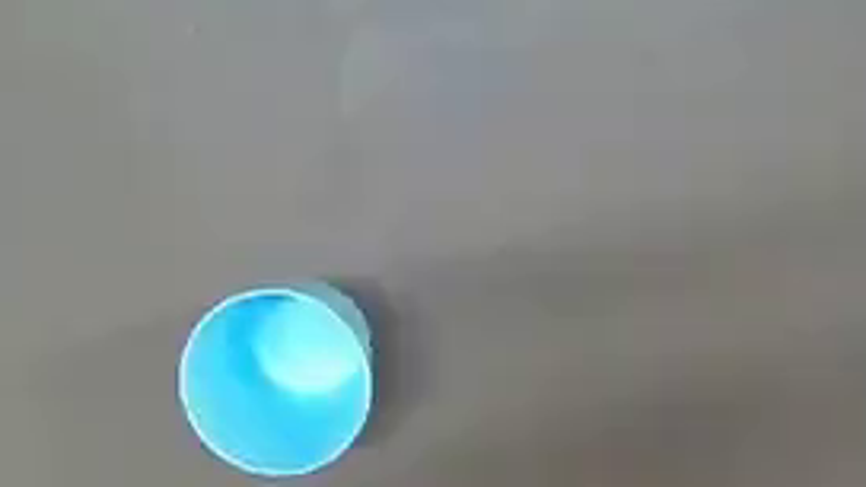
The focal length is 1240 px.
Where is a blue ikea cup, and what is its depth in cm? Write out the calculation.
Position in the image: (278, 361)
Edge pixels: (179, 380), (370, 380)
Size in pixels = 370 - 179 = 191 px
Physical size ≈ 8.7 cm
Depth = focal length · physical size / size in pixels = 1240 · 8.7 / 191 = 56.5 cm
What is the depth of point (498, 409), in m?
0.574
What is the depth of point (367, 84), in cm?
54.1
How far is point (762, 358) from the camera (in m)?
0.567
